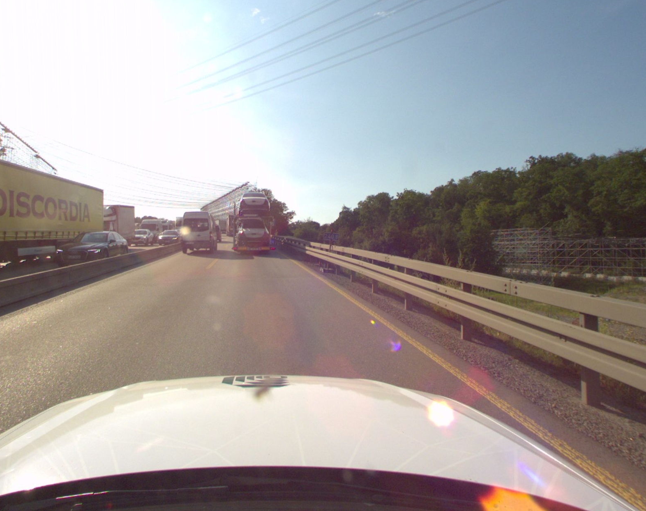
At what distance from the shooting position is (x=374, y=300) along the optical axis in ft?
28.8

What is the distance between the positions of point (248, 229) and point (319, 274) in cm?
1088

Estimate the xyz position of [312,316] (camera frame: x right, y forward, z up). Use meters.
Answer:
(-0.23, 6.90, -1.00)

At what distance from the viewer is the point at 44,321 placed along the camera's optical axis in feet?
19.4

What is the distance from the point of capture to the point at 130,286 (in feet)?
32.5

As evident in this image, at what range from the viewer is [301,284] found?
1085 cm

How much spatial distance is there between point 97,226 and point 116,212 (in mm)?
4927

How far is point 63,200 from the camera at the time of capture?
56.1 ft

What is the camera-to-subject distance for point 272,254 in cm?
2377

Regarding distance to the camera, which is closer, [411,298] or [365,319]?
[365,319]

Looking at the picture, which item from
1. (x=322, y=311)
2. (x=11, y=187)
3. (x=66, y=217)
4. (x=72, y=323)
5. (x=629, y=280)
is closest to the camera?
(x=72, y=323)

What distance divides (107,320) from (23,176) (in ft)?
38.2

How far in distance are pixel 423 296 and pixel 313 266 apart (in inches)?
386

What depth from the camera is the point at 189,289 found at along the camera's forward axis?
9640 millimetres

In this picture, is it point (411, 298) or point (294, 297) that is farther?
point (294, 297)

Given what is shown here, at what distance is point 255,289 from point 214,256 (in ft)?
43.5

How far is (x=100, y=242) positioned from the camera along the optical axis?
1538cm

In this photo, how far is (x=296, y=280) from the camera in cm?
1166

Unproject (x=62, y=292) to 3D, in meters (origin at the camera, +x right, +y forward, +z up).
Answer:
(-6.39, 8.88, -0.93)

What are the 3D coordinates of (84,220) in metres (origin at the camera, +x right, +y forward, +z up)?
(-12.91, 19.47, 1.81)

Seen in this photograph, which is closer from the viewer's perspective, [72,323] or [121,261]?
[72,323]

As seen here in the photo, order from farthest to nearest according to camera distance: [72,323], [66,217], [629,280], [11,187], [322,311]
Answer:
[629,280]
[66,217]
[11,187]
[322,311]
[72,323]

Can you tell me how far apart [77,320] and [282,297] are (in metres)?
4.09
